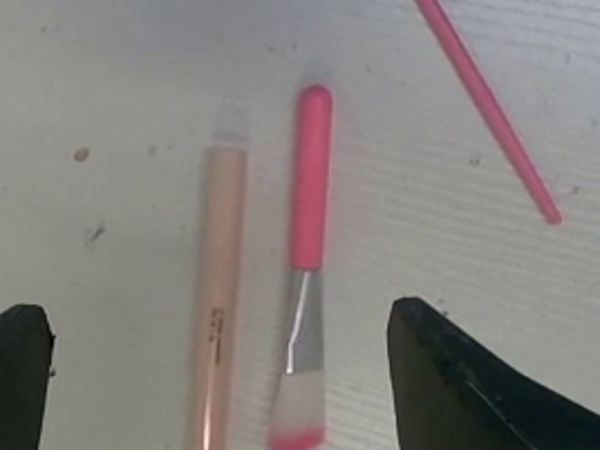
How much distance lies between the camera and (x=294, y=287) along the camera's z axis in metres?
0.295

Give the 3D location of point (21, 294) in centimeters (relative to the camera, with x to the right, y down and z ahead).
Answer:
(-9.7, 2.4, 30.4)

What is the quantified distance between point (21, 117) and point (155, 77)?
49mm

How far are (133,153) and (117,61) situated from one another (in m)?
0.031

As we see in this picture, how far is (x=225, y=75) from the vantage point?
287 millimetres

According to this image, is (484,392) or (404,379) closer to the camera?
(484,392)

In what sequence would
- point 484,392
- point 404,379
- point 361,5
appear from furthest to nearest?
point 361,5 → point 404,379 → point 484,392

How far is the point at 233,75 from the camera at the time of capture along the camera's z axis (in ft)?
0.939

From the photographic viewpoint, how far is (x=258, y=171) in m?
0.291

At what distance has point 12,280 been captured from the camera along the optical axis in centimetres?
30.4

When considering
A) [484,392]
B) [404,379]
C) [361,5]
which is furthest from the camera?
[361,5]

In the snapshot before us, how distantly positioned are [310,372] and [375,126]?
0.085 meters

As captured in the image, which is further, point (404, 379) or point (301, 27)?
point (301, 27)

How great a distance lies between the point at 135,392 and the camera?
30.7 centimetres

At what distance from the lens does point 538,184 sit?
0.932 ft

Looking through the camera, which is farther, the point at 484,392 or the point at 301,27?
the point at 301,27

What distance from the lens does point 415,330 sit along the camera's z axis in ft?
0.422

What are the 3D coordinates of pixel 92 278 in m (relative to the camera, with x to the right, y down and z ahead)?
(-0.071, 0.018, 0.301)

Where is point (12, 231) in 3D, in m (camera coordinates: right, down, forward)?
(-0.100, 0.002, 0.301)

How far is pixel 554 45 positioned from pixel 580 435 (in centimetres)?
21.0

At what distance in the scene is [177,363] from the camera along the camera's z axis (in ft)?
0.997

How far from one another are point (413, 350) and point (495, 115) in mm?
168
